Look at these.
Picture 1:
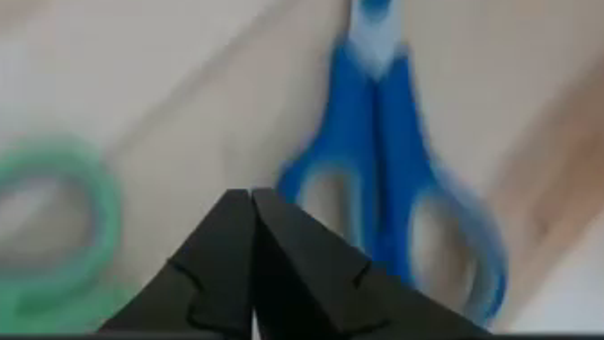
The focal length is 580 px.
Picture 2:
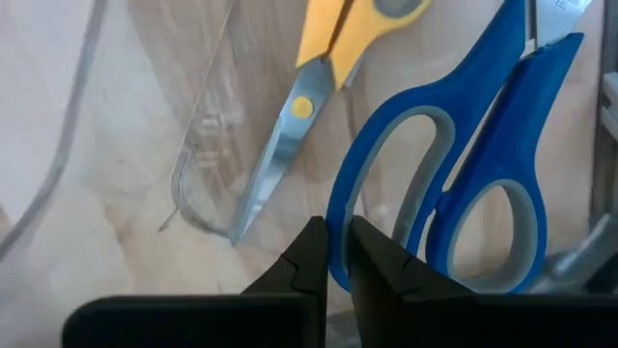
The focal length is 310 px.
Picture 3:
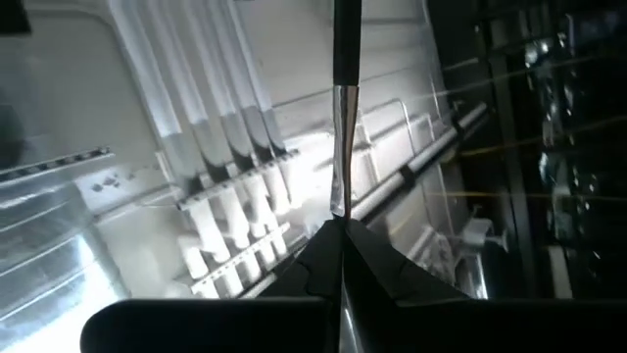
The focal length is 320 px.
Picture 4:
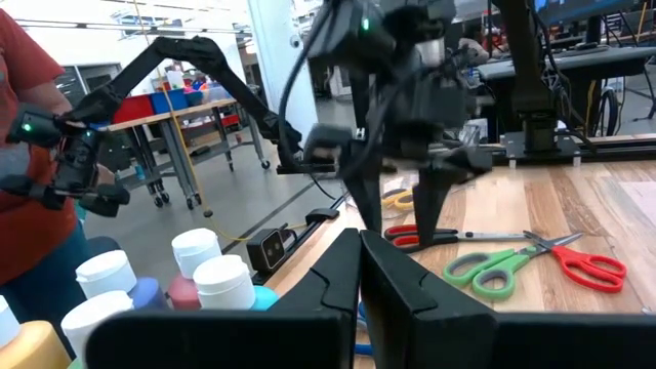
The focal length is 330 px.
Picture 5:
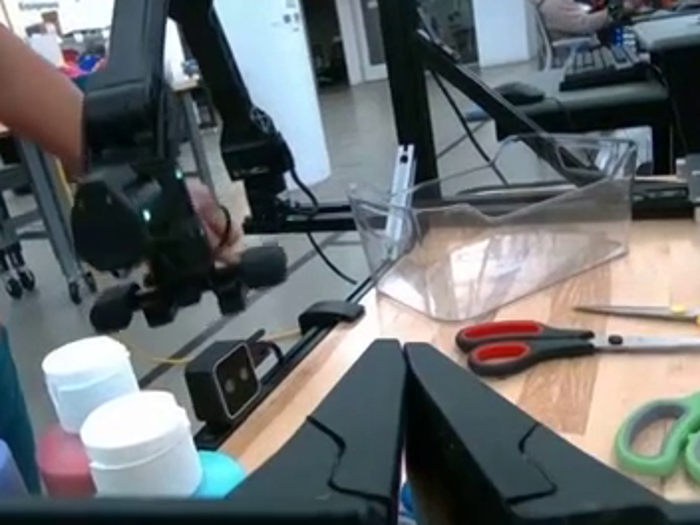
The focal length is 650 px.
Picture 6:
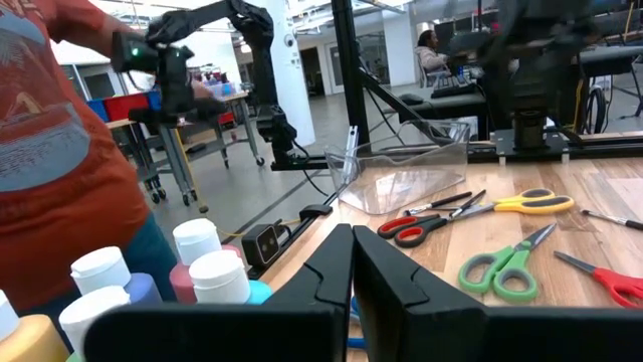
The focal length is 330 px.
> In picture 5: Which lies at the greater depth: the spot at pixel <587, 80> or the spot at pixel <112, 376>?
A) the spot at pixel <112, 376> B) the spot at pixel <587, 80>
B
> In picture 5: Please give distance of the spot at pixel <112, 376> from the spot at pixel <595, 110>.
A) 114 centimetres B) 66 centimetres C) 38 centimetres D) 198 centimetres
A
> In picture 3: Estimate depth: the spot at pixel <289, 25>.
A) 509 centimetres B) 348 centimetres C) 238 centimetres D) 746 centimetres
C
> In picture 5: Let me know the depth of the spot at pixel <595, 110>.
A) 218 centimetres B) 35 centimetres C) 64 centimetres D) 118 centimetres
D
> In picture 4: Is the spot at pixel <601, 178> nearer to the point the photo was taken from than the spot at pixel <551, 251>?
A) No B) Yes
A
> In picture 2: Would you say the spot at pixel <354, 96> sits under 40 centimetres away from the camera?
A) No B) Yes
B
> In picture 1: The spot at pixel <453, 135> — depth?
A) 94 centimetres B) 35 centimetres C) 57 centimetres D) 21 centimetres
D
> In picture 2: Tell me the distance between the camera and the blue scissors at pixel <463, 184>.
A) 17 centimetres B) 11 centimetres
B
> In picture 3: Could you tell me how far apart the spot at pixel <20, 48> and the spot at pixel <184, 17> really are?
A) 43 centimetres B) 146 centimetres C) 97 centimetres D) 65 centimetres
D
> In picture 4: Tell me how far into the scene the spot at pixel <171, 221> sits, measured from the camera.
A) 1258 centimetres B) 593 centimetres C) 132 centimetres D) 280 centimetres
D
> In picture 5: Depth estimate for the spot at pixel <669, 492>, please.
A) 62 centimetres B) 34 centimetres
B
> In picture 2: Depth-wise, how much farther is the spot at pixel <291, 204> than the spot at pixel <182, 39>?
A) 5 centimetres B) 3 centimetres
B
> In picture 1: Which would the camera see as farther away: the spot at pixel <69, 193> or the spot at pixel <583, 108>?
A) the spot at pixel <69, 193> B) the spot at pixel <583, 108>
B
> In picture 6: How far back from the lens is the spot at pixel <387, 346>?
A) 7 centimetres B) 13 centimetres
A
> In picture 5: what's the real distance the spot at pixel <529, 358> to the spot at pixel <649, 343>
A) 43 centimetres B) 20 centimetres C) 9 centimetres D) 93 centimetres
C
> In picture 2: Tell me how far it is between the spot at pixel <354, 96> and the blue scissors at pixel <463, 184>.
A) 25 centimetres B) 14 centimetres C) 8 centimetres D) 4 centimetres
C
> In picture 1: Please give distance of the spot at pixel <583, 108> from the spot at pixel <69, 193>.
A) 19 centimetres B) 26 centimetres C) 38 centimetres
A
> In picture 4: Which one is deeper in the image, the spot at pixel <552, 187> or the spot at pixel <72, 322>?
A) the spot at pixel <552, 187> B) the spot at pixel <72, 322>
A
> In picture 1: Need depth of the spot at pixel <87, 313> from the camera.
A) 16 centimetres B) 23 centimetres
A
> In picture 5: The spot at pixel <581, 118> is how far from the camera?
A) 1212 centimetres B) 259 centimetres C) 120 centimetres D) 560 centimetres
C
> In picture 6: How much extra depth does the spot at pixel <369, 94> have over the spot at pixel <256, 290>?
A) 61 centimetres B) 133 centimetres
A
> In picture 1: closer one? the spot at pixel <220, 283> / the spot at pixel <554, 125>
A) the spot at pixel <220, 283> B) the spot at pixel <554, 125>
A
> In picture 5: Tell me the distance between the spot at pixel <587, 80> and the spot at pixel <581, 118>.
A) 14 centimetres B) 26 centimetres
A
